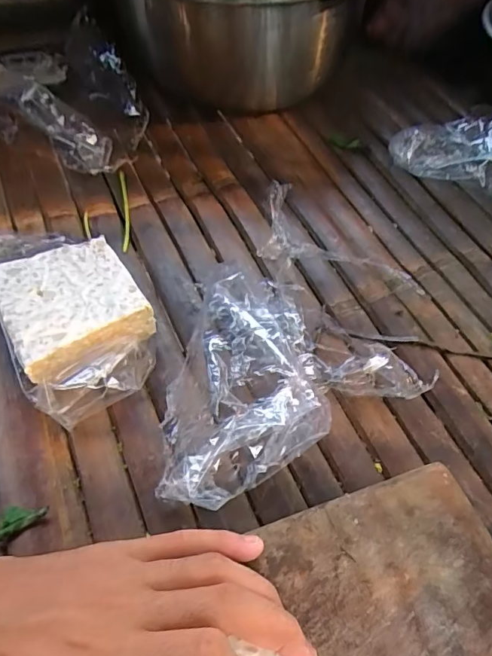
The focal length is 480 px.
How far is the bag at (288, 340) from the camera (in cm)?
34.2
